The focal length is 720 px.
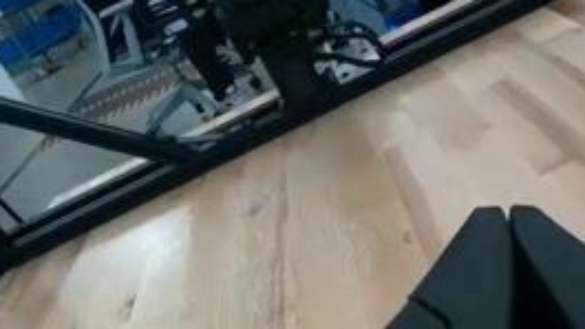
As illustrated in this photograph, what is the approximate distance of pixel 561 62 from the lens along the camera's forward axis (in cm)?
54.6

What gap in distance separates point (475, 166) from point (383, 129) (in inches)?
5.78

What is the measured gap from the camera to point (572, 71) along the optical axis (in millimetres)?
520

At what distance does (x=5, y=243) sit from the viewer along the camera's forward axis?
0.815 meters

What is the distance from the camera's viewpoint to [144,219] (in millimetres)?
711

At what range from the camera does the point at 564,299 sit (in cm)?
7.3

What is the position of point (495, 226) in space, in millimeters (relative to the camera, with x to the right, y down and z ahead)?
(27, 8, 93)

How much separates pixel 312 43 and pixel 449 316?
675 mm

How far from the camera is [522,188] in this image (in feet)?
1.404

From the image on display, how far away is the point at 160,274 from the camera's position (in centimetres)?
59.4

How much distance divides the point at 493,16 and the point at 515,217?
25.12 inches

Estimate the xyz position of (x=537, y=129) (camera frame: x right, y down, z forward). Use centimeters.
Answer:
(17.0, -2.4, 47.8)

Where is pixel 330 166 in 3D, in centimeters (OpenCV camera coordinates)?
(3.3, 0.1, 60.0)

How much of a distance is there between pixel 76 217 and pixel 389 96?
340 mm

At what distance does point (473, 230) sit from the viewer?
9.0cm

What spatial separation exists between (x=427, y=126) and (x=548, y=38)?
0.140 m

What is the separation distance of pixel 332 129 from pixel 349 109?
0.037 metres

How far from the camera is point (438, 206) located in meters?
0.463
